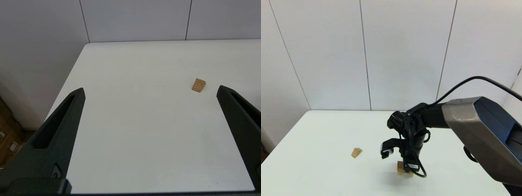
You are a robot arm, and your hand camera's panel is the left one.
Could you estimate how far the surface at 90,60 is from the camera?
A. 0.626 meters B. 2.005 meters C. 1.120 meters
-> A. 0.626 meters
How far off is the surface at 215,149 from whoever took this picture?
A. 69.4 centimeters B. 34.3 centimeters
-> B. 34.3 centimeters
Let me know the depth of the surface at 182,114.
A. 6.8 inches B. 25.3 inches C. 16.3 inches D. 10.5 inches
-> C. 16.3 inches
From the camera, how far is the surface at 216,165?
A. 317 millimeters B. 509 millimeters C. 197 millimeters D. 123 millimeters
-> A. 317 millimeters
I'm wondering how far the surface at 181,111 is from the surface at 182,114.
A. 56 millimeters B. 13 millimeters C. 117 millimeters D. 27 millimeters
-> B. 13 millimeters
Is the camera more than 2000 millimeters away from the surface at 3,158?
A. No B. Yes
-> A. No
